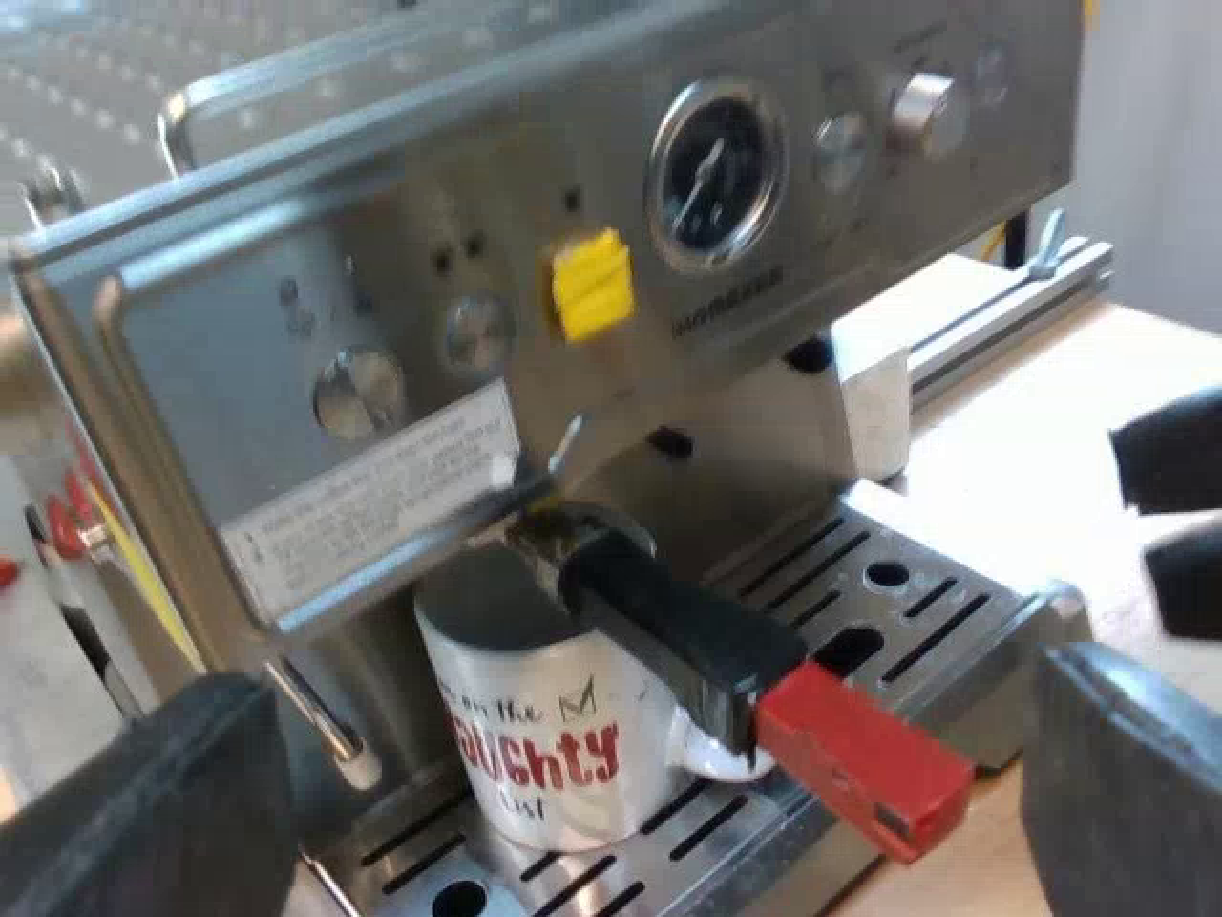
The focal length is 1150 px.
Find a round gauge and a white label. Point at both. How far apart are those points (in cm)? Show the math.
Round gauge: pixel (718, 151), depth ~ 28.1 cm
White label: pixel (358, 511), depth ~ 24.8 cm
Difference across the image ~ 11.7 cm
Depth difference = 28.1 - 24.8 = 3.3 cm
Distance = sqrt(difference across the image**2 + depth difference**2) = sqrt(11.7**2 + 3.3**2) = 12.2 cm
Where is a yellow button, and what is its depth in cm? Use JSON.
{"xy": [592, 272], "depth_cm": 26.5}
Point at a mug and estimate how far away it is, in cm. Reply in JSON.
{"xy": [579, 744], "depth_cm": 37.6}
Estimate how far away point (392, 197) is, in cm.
22.7
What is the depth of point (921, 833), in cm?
23.6
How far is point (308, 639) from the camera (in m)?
0.252
